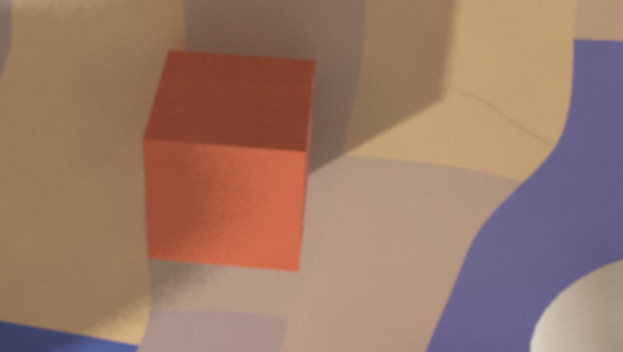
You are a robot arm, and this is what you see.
**How far away does the cube @ [228, 160] sit from the point where this was shot? Round it.**
18 centimetres.

**For this image, determine the depth of the point at [21, 258]. Round it.**
23 centimetres.

**please estimate depth for the point at [170, 264]
Round it.**
23 centimetres.

**Depth estimate for the point at [598, 140], please. Round it.**
21 centimetres.

**Could you work out the distance between the cube @ [228, 160] and the point at [104, 144]? Round it.**
4 centimetres.

**What's the length of the vector from the point at [598, 140] to the point at [170, 264]? Round it.**
8 centimetres.

**what's the real distance the point at [109, 288] to the point at [21, 258]
Round it.**
2 centimetres.

